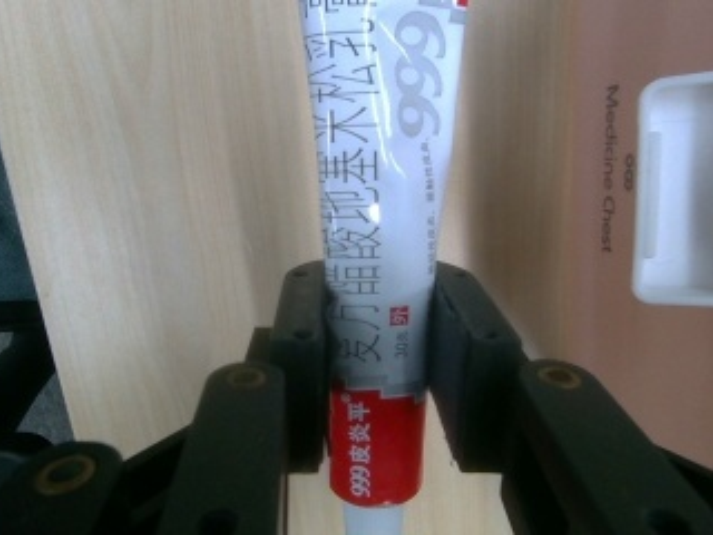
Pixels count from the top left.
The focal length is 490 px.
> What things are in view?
A tube of ointment held in black gripper jaws, a wood-look table, a pinkish-brown surface printed "Medicine Chest", and part of a white plastic tray-like object.
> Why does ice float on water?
Ice floats because it is less dense than liquid water.
> What's the depth to pixel column 609, row 197? A rough figure will do.
approximately 0.17 meters
> Which is farther from the spot the photo was taken from, pixel column 150, row 61 or pixel column 350, row 375?
pixel column 150, row 61
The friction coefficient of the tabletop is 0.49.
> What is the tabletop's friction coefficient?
The tabletop's friction coefficient is 0.49.
> depth from camera for the ointment tube @ column 377, row 201
A rough figure will do.
approximately 0.08 meters
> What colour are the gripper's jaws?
Black
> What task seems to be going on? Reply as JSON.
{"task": "gripping an ointment tube"}
> Which is nearest the camera out of pixel column 691, row 181 and pixel column 564, row 250?
pixel column 691, row 181
